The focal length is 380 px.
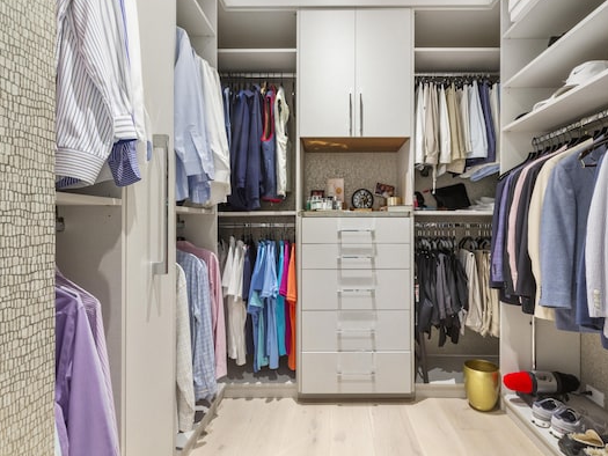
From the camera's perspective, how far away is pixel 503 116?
7.18ft

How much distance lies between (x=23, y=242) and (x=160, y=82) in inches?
44.4

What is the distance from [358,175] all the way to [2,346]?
2518mm

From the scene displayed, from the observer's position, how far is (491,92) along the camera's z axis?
2351 millimetres

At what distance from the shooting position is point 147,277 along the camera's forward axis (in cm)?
128

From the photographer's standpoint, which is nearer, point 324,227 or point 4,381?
point 4,381

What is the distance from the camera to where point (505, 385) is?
2055 millimetres

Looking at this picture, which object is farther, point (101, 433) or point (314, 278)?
point (314, 278)

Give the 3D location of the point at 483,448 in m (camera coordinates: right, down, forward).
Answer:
(0.85, 1.05, 1.76)

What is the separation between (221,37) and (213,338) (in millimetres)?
1983

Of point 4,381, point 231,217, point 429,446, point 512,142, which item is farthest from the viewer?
point 231,217

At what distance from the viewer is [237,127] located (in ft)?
7.72

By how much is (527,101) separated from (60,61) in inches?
90.4

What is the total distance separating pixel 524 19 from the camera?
196 cm

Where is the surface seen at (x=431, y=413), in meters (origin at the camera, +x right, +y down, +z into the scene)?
(0.72, 1.04, 2.10)

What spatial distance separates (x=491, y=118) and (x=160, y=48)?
1.92 meters

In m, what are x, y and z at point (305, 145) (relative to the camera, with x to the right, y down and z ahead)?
(0.01, -0.54, 2.51)

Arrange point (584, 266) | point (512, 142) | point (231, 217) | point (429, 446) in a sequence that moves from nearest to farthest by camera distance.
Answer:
point (584, 266) < point (429, 446) < point (512, 142) < point (231, 217)

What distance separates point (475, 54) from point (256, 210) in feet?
5.56

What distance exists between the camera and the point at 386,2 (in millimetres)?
2236

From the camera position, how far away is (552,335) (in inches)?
82.5

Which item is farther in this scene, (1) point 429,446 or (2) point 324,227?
(2) point 324,227

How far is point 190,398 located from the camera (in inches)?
65.2
